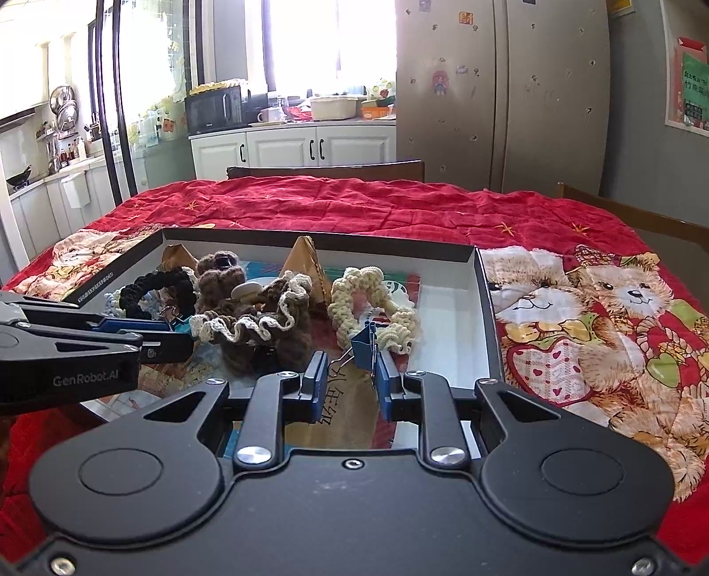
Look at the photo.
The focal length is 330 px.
Any idea how far the surface at 577,307 is from the cream scrunchie located at 377,301? Round it. Write not visible for anything that's not in the picture.
Answer: About 0.17 m.
How long would a straight line from the surface at 129,77 to the surface at 272,101 be? Round it.
Answer: About 0.98 m.
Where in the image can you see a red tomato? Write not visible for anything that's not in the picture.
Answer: not visible
